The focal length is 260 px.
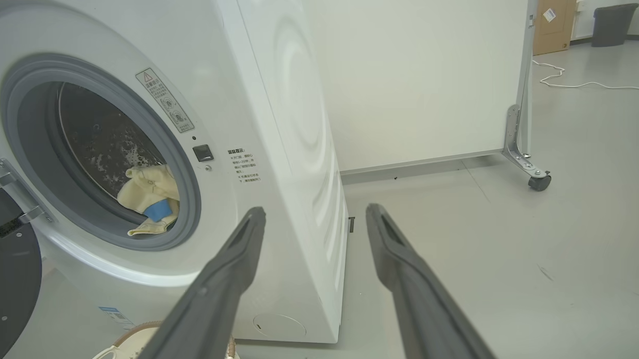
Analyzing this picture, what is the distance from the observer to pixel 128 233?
0.461m

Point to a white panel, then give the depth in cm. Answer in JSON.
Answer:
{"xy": [425, 72], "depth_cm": 83.9}

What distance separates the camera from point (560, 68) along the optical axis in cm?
192.0

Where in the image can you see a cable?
(580, 86)

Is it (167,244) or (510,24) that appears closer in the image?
(167,244)

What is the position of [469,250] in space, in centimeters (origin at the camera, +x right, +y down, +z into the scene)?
(41.1, 19.4, 68.3)

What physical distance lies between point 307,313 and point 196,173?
1.051 ft

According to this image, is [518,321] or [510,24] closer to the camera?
[518,321]

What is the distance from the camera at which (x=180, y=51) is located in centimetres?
26.1

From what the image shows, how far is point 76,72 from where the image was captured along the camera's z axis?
1.001 ft

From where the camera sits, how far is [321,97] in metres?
0.660

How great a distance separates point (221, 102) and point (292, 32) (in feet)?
0.902

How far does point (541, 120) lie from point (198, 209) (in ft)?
5.265

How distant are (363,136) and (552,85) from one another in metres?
1.635

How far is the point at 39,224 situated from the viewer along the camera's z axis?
0.459 meters

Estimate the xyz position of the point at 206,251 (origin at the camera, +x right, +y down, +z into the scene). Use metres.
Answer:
(-0.201, 0.127, 0.438)

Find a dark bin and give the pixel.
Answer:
[613,23]

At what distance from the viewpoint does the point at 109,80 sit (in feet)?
1.003

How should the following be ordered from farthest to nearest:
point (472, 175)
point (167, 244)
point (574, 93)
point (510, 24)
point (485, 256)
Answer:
point (574, 93) → point (472, 175) → point (510, 24) → point (485, 256) → point (167, 244)

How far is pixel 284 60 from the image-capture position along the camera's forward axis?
0.405 meters
